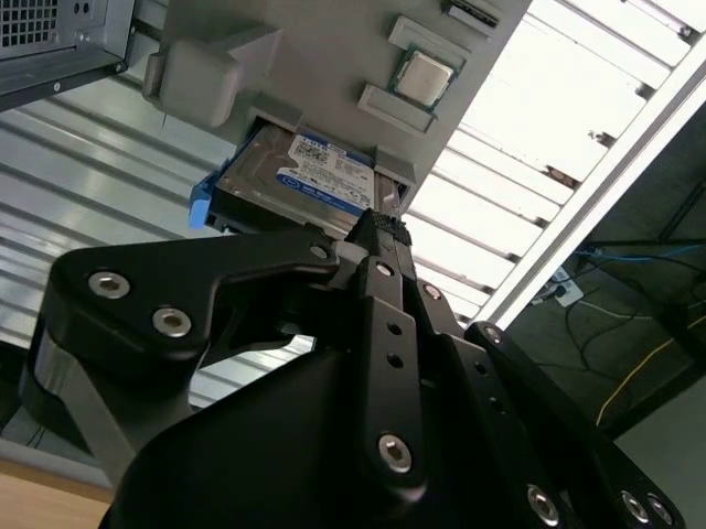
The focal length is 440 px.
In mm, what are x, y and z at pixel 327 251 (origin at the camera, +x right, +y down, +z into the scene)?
(-7, -3, 120)

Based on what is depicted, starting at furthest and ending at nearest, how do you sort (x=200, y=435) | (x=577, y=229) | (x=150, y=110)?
(x=577, y=229), (x=150, y=110), (x=200, y=435)

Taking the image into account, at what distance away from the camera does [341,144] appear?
32.9 centimetres

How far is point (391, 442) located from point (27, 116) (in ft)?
1.34

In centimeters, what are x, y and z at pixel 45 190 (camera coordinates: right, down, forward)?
(-26.6, -6.2, 37.7)

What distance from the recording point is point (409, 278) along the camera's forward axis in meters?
0.14

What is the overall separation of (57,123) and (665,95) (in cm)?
46.5

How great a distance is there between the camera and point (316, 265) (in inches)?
4.40

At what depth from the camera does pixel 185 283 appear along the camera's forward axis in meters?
0.08

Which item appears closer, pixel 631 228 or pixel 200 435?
pixel 200 435

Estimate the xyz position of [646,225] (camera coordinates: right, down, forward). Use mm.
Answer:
(831, -101, 1216)

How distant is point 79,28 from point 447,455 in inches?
12.75

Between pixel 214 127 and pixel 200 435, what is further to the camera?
pixel 214 127

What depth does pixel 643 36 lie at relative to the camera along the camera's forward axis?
29.7cm

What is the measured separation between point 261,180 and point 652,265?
137.8 cm

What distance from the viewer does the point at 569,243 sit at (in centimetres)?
38.0

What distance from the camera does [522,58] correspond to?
1.004ft

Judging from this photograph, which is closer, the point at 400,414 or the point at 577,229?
the point at 400,414

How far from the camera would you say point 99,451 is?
0.226 feet

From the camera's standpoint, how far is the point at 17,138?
354 millimetres

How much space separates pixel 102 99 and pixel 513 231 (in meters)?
0.35

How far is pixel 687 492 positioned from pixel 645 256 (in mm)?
837

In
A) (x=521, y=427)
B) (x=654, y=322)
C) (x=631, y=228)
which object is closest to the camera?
(x=521, y=427)
